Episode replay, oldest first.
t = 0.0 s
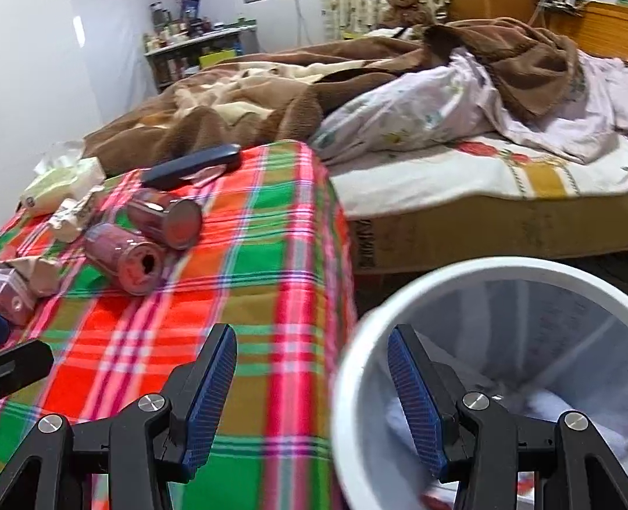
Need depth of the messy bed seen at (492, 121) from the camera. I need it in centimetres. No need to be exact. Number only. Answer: 71
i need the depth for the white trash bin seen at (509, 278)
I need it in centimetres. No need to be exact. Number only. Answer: 25
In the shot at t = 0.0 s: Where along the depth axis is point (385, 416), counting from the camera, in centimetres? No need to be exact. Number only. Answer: 22
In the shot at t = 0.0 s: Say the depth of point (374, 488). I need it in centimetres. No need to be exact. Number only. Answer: 15
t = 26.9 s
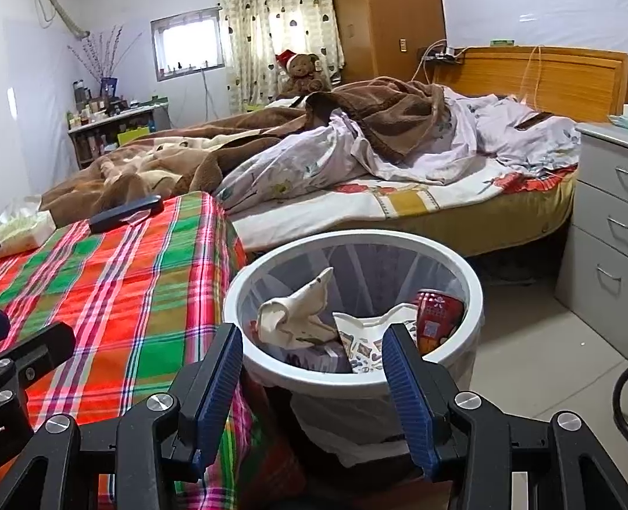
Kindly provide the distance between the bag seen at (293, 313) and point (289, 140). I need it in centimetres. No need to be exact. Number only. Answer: 70
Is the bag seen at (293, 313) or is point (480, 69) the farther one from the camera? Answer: point (480, 69)
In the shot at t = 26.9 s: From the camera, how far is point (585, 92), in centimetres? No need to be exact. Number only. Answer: 95
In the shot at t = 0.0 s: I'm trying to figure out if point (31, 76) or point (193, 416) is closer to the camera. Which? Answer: point (193, 416)
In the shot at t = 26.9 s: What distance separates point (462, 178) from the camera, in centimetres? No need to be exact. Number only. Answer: 93
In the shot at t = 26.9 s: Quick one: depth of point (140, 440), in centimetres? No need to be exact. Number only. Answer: 6
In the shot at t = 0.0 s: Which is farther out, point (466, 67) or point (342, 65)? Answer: point (342, 65)
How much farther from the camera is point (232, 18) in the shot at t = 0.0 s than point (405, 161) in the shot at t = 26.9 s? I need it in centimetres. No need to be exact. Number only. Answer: 119
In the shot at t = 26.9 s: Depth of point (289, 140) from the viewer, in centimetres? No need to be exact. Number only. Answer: 89
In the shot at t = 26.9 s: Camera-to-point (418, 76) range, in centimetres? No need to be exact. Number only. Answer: 195
